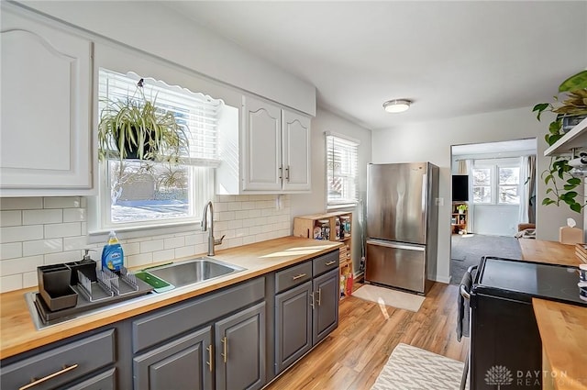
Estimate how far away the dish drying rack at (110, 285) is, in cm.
133.1
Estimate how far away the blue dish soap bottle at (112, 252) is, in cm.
153.1
